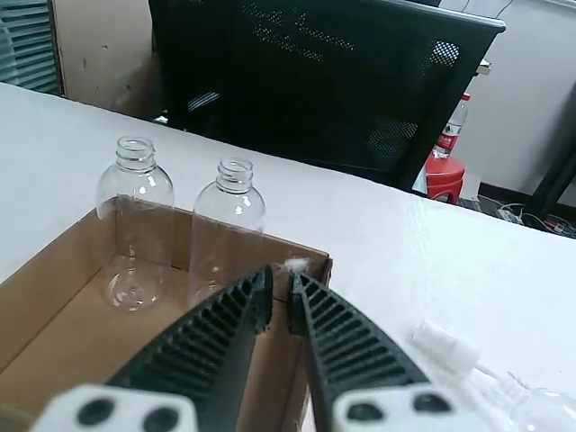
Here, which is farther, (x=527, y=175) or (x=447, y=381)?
(x=527, y=175)

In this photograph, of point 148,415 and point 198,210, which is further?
point 198,210

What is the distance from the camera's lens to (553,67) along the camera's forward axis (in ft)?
6.33

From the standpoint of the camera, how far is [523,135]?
7.054 feet

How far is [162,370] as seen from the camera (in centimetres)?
8.8

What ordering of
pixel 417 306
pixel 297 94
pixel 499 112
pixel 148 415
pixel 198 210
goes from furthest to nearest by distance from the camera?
pixel 499 112 > pixel 297 94 > pixel 417 306 > pixel 198 210 > pixel 148 415

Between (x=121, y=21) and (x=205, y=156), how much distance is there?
1.40 m

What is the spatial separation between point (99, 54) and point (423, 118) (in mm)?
1326

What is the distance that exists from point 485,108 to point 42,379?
226.8cm

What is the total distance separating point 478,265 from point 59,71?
1395mm

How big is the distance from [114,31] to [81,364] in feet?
5.30

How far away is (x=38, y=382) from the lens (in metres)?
0.22

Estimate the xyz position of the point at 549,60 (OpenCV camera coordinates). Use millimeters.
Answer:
(1194, -734, 1916)

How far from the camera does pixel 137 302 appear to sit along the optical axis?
0.27 metres

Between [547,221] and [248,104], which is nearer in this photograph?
[248,104]

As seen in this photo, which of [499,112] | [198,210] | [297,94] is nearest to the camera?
[198,210]

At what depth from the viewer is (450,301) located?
0.34m

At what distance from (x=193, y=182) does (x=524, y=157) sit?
2266mm

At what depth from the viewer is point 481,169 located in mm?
2293

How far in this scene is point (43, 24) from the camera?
3.884 feet

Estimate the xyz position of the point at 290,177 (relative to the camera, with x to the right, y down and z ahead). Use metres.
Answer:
(-0.007, -0.044, 0.466)

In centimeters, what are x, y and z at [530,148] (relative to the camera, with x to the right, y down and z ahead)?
(125.5, -36.1, 218.5)

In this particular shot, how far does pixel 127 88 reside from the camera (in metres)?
1.74
